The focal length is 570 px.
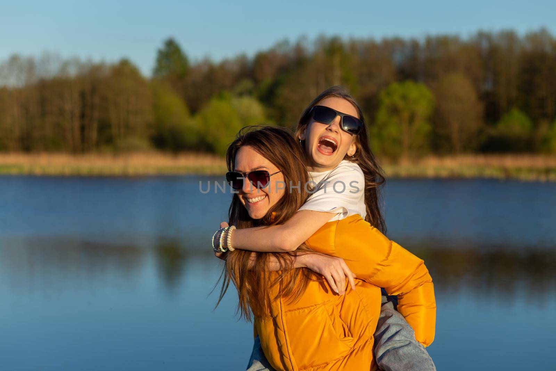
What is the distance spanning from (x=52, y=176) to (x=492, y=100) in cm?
3887

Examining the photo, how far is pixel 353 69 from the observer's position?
4922cm

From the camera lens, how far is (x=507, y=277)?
607 centimetres

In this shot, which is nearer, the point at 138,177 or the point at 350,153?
the point at 350,153

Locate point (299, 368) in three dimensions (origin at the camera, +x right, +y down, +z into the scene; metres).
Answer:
(0.08, 0.68, 2.13)

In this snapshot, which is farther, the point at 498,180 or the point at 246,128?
the point at 498,180

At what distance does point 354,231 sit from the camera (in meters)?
2.06

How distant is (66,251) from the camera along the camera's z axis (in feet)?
25.2

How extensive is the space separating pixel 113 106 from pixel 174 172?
1697 cm

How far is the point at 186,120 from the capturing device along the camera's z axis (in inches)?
1784

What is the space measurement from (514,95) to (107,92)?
33.2 metres

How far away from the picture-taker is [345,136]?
235 cm

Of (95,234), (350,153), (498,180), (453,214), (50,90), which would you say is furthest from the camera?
(50,90)

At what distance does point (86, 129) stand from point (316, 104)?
4284cm

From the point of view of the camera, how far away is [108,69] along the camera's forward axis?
141 feet

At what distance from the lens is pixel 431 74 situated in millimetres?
51281

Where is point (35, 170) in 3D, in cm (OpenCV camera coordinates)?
(-1141, -72, 2686)

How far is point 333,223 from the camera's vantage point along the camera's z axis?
6.88 feet

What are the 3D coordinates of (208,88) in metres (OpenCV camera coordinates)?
(-6.53, -9.13, 53.72)

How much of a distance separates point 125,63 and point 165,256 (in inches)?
1658

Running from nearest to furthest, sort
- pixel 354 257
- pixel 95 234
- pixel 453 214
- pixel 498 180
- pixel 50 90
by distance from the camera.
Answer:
pixel 354 257, pixel 95 234, pixel 453 214, pixel 498 180, pixel 50 90

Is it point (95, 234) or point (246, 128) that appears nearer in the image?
point (246, 128)

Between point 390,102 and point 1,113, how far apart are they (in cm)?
2813
